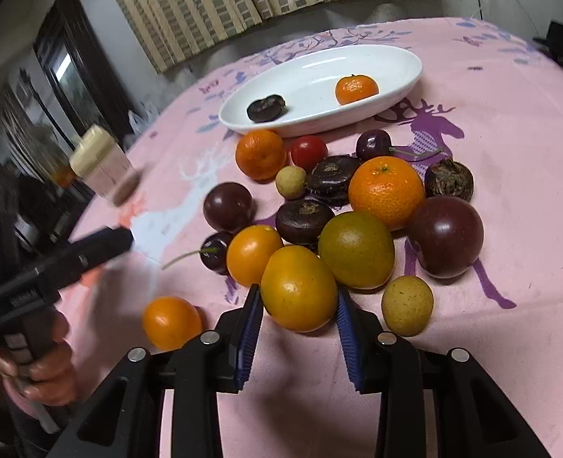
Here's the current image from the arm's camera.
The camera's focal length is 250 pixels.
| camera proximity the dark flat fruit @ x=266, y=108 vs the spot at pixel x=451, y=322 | the spot at pixel x=451, y=322 |
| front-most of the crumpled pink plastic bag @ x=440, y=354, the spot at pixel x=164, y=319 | not in frame |
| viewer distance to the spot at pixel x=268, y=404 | 105 mm |
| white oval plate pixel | x=379, y=53 |
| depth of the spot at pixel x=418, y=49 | 301 mm |
